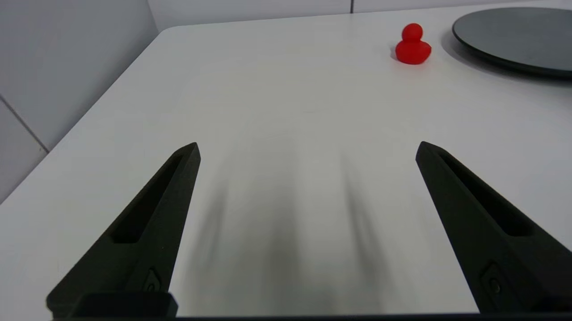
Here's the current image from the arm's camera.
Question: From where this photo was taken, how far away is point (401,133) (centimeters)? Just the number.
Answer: 28.2

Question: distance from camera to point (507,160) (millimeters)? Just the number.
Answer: 245

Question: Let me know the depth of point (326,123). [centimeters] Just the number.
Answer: 30.2

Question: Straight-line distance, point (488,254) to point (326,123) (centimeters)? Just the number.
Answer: 23.4

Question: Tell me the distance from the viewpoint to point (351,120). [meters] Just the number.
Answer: 0.303

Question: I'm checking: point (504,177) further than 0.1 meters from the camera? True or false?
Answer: True

